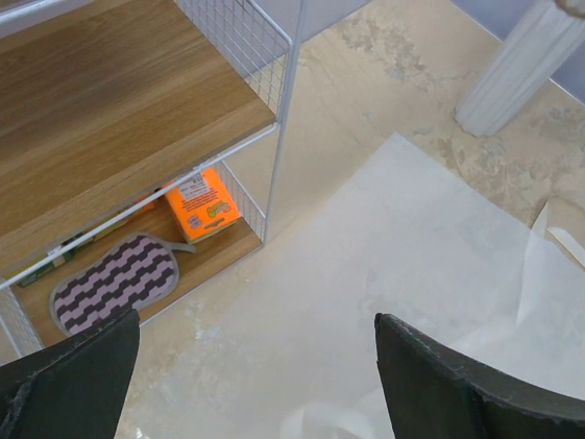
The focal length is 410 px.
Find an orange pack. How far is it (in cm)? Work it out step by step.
Pixel: (202, 203)
Edge pixels: (177, 219), (226, 192)
Apparent size = √((226 - 177)² + (219 - 192)²) = 56 px
Physical size ≈ 7.0 cm
Depth = focal length · physical size / apparent size = 410 · 7.0 / 56 = 51.2 cm
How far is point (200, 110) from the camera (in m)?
0.322
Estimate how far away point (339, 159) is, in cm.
62.6
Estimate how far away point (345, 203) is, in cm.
59.9
